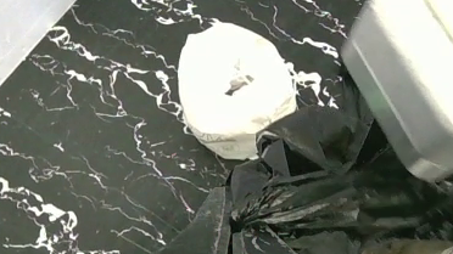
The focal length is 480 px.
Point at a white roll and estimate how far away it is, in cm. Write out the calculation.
Position in the image: (236, 85)
Endpoints: (191, 131), (269, 41)
Size in pixels = √((269 - 191)² + (131 - 41)²) = 119 px
Real size ≈ 13.8 cm
Distance = focal length × real size / size in pixels = 480 × 13.8 / 119 = 55.7 cm
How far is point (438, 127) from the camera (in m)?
0.10
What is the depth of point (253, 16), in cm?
66.2
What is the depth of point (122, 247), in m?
0.55
